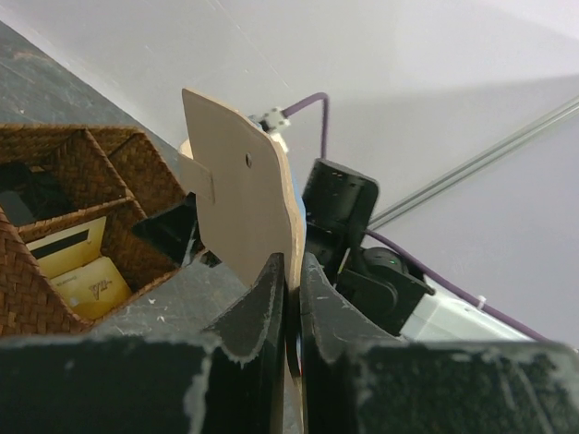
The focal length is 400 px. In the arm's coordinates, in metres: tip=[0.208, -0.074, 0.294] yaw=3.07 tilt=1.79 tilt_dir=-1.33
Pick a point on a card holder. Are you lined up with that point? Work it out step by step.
Card holder: pixel (241, 203)
Spot straight below the gripper: left of the picture
Error right in the picture ~ -0.017 m, ignoring height (the point only appears right of the landing spot because of the viewpoint)
Error up in the picture ~ 0.041 m
Picture right, in the arm's axes = (cos(yaw), sin(yaw)) = (cos(3.07), sin(3.07)) = (-0.997, 0.072)
Picture up, in the arm's axes = (-sin(yaw), cos(yaw)) = (-0.072, -0.997)
Move = error right * picture right + error up * picture up = -0.017 * (-0.997, 0.072) + 0.041 * (-0.072, -0.997) = (0.014, -0.042) m
Target = tip + move = (0.208, -0.074) + (0.014, -0.042) = (0.222, -0.116) m
Distance to move = sqrt(0.014**2 + (-0.042)**2) = 0.044 m
Lined up (within 0.02 m)? 0.044 >= 0.02, so no
